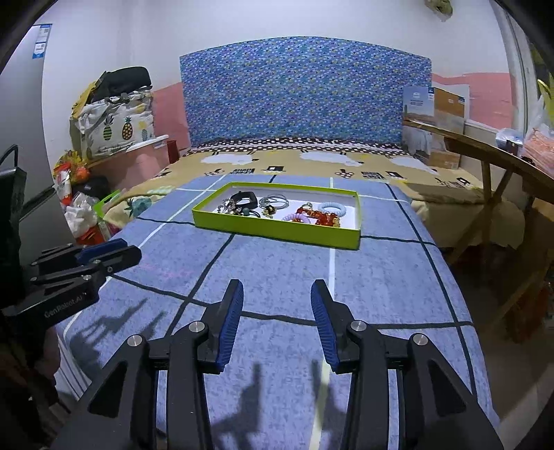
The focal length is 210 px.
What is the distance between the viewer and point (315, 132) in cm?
141.4

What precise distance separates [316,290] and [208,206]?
340 mm

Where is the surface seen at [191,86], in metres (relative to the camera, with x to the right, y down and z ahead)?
(-0.652, -1.145, 1.283)

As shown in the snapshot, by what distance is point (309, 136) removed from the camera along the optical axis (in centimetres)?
143.6

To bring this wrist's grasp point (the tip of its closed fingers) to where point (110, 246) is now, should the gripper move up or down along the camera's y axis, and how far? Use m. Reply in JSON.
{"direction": "up", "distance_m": 0.022}

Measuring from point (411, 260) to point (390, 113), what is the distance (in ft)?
4.88

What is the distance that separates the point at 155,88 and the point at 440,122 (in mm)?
2113

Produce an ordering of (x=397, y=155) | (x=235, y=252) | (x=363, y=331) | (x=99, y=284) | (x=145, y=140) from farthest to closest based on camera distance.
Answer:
(x=397, y=155) → (x=145, y=140) → (x=235, y=252) → (x=99, y=284) → (x=363, y=331)

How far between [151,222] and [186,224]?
0.295 ft

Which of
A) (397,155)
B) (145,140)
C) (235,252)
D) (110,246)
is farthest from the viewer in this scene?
(397,155)

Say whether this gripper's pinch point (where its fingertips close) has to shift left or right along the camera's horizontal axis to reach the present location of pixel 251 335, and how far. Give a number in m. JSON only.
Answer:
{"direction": "left", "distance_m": 0.024}

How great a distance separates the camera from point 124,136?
2.834ft

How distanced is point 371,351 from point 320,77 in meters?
1.62

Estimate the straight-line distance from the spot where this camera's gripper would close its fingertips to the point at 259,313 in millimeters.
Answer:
93

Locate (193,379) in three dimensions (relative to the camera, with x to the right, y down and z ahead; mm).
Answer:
(-25, 45, 50)

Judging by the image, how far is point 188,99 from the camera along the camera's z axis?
1347mm

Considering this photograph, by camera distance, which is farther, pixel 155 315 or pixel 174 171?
pixel 174 171

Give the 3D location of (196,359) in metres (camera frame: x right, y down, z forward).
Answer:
(-0.027, 0.044, 0.061)

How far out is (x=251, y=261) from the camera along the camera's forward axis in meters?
0.28

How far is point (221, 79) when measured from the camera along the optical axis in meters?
1.25

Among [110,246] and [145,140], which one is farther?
[145,140]

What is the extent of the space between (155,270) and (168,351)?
0.24 metres

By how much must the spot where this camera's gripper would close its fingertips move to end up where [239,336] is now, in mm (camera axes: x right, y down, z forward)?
(-36, 62, 54)

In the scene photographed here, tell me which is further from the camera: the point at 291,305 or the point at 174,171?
the point at 174,171

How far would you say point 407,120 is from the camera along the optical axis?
0.54 metres

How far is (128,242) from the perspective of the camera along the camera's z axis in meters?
0.33

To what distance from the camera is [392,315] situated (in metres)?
0.19
